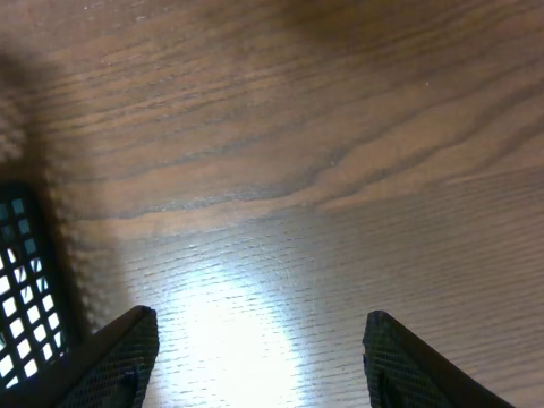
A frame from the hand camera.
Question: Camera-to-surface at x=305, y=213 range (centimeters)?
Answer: About 22.9 centimetres

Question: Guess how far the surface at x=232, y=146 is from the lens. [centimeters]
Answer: About 22.2 centimetres

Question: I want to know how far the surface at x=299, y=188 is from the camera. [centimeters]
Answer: About 22.6 centimetres

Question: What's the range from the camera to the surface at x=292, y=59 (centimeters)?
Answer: About 21.2 centimetres

